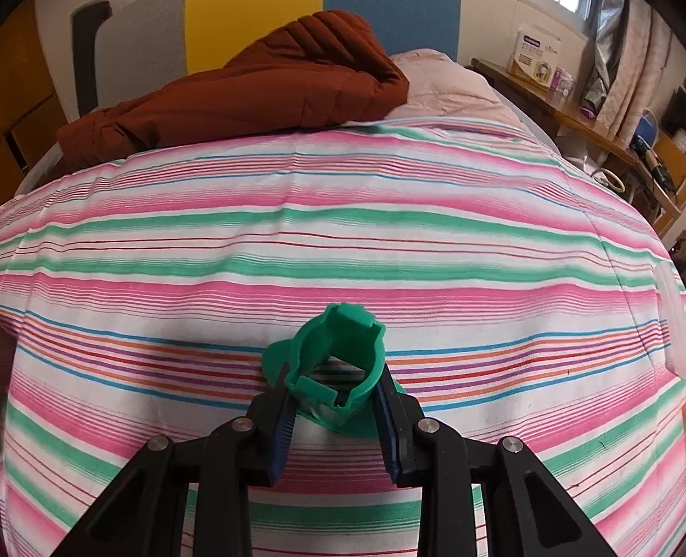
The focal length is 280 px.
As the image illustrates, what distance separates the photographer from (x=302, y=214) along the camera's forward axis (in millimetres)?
190

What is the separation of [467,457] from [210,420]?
11.1cm

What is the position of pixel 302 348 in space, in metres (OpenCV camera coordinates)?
(-0.013, 0.023, 0.090)

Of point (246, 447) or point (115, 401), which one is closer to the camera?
point (246, 447)

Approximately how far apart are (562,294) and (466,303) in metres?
0.091

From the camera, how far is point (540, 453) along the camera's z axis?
0.106 metres

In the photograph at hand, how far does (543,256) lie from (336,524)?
0.751ft

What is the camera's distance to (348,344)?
0.104 meters

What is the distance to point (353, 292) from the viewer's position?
0.523 feet

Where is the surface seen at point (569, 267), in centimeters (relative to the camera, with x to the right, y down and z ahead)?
(19.0, -1.3, 18.2)

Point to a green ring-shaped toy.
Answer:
(336,366)

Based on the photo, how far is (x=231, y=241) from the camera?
0.174 m

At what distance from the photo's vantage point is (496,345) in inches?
5.67

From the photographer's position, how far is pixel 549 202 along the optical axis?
0.748 ft

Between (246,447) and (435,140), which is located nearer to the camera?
(246,447)

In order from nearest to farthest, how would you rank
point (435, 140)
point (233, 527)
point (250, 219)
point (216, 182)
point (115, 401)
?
1. point (233, 527)
2. point (115, 401)
3. point (250, 219)
4. point (216, 182)
5. point (435, 140)

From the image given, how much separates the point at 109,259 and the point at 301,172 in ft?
0.549

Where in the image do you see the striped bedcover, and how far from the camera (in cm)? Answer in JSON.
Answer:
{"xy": [336, 232], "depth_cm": 18.3}

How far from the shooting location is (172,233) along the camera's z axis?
176 mm
